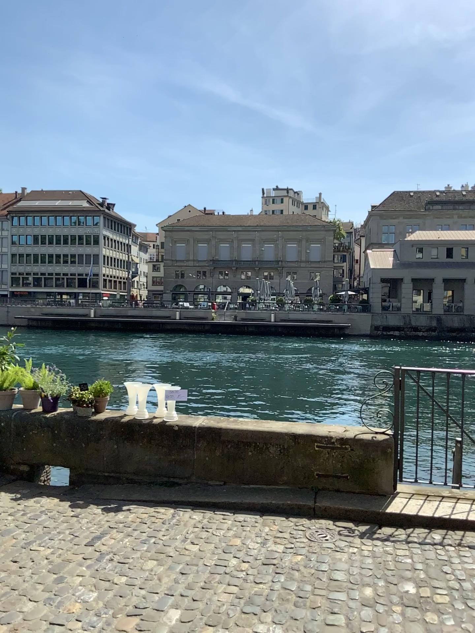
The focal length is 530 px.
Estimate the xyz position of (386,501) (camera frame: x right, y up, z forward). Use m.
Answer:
(1.18, -1.50, 4.23)

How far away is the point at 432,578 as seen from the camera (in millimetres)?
3016

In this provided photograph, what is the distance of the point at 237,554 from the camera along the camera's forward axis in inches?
131

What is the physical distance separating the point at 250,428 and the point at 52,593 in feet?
7.11

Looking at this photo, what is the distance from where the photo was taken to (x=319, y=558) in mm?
3258

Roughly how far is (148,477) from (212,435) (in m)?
0.71

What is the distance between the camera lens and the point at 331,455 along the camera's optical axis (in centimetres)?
443

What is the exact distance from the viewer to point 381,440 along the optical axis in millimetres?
4379

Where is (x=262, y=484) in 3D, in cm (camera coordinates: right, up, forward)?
(20, -145, 451)

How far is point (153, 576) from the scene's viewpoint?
3037 mm

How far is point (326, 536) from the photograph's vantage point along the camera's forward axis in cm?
359

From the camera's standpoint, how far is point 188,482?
15.3 feet

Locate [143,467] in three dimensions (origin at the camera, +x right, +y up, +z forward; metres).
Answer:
(-0.85, -1.37, 4.74)

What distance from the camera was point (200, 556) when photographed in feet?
10.8
